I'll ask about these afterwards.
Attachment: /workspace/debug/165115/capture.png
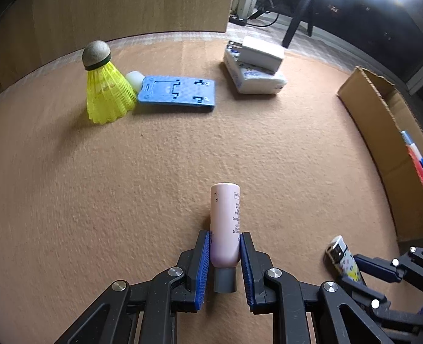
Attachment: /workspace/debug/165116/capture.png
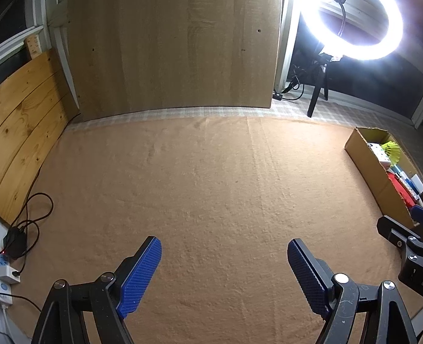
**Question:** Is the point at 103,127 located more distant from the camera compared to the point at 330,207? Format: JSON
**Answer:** {"estimate": true}

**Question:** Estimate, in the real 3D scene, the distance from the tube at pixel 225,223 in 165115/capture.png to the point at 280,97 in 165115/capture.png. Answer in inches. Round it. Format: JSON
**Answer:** {"estimate_in": 8}

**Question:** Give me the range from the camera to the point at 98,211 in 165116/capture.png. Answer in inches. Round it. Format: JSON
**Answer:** {"estimate_in": 12}

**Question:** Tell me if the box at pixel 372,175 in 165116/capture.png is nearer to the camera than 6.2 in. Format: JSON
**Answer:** {"estimate": false}

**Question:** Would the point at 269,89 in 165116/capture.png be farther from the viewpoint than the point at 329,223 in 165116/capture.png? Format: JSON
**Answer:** {"estimate": true}

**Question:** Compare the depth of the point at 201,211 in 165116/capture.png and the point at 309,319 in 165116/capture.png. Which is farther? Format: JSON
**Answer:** {"estimate": "point at 201,211 in 165116/capture.png"}

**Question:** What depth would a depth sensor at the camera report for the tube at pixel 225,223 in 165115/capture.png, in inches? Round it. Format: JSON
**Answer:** {"estimate_in": 5}

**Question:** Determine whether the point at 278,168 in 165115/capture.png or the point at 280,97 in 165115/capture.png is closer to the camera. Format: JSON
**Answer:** {"estimate": "point at 278,168 in 165115/capture.png"}

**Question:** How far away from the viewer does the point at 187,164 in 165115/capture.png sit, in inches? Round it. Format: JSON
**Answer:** {"estimate_in": 7}

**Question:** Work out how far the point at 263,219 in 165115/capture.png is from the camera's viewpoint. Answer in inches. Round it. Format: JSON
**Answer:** {"estimate_in": 6}

